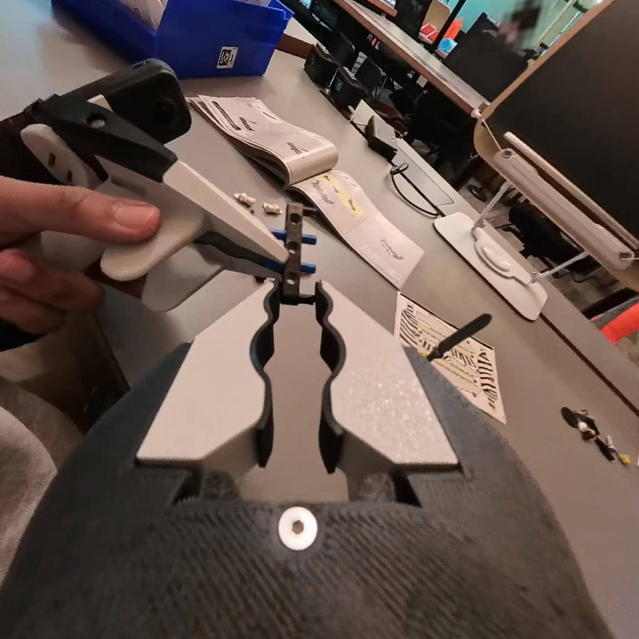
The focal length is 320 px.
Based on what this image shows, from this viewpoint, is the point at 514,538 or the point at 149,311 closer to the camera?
the point at 514,538

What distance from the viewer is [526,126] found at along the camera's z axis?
0.43 meters

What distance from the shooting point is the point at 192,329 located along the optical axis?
0.743 ft

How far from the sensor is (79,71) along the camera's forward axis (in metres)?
0.33

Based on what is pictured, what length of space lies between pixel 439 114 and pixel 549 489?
2.02 metres

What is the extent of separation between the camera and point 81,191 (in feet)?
0.39

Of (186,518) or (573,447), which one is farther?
(573,447)

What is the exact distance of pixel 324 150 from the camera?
43.6cm

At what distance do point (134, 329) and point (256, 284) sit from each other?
0.357 feet

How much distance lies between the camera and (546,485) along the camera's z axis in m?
0.32

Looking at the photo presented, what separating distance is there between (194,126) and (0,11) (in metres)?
0.23

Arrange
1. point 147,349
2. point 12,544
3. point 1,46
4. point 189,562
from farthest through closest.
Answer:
point 1,46, point 147,349, point 12,544, point 189,562

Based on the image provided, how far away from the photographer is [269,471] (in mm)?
200

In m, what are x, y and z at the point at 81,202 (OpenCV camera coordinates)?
(-0.096, -0.047, 0.118)

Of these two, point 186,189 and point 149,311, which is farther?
point 149,311

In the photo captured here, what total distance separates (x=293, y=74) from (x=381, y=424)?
81.6cm

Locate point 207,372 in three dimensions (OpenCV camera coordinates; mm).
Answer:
(-30, 14, 83)

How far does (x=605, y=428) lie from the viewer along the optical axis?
43.8 centimetres

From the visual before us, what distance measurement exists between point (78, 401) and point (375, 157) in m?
0.61

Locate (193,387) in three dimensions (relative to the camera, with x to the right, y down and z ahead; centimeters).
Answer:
(-3.2, 1.7, 7.8)

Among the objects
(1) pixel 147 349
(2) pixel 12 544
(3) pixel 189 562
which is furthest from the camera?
(1) pixel 147 349

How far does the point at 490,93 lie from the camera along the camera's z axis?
2227mm

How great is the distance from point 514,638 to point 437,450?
0.03 metres
